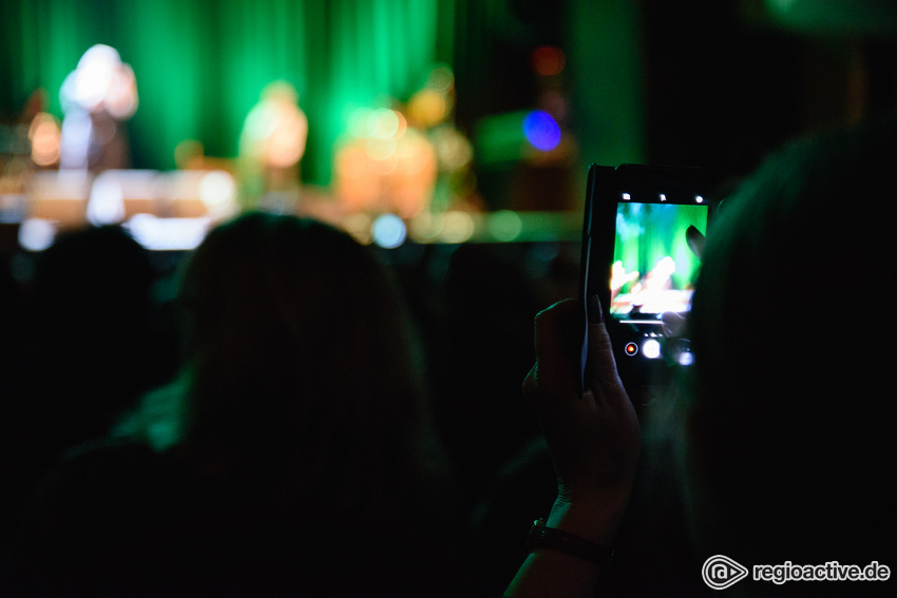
The image puts the wristwatch at a depth of 706 millimetres.
